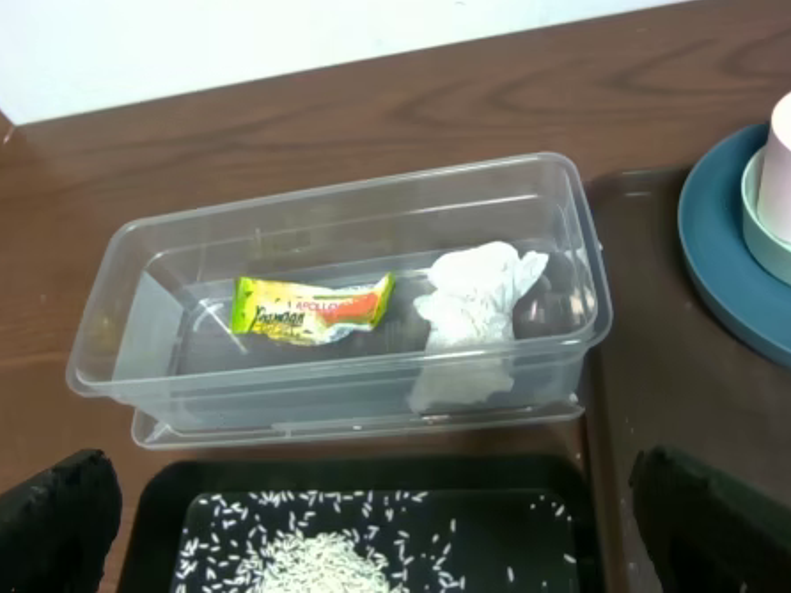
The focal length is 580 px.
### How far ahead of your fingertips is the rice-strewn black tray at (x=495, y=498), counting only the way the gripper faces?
Around 18.0 centimetres to go.

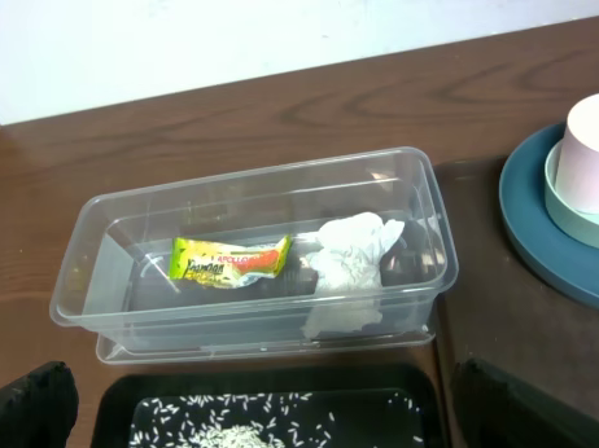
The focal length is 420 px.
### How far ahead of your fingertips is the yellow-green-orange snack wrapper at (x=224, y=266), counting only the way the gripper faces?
Around 29.3 centimetres to go.

